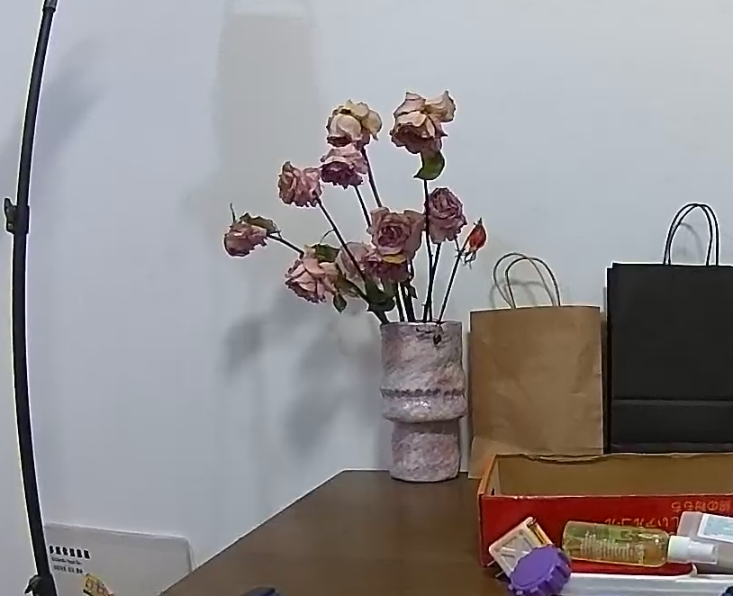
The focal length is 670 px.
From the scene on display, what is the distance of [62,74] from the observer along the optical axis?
1.38 meters

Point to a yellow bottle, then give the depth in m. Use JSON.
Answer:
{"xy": [615, 545], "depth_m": 0.483}

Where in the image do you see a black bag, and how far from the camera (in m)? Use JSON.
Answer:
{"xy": [692, 358], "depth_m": 0.873}

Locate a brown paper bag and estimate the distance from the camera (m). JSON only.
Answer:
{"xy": [534, 381], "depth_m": 0.983}

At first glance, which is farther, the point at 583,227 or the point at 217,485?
the point at 217,485

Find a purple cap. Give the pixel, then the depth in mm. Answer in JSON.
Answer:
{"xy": [540, 576], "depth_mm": 479}

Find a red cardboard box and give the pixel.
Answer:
(642, 498)

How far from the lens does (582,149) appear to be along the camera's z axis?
1044mm

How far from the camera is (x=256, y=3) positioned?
124.0 centimetres

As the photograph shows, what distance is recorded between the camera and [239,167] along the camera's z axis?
4.009 ft

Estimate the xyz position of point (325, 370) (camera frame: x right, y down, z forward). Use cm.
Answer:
(-7.1, 12.2, 115.2)

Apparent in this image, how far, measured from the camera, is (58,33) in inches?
54.96

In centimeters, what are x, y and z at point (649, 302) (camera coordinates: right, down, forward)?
(40.0, -0.1, 90.2)

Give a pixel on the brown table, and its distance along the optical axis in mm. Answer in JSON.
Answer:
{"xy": [372, 592], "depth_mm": 547}

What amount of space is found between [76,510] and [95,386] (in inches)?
10.72

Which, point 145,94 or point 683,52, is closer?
point 683,52

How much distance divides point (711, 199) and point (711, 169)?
0.05 m

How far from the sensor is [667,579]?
456 mm

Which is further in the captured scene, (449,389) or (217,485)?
(217,485)

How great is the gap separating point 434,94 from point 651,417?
0.64 metres

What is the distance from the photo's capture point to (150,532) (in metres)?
1.25

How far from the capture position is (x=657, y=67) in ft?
3.33

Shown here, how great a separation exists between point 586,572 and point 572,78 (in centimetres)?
84.0
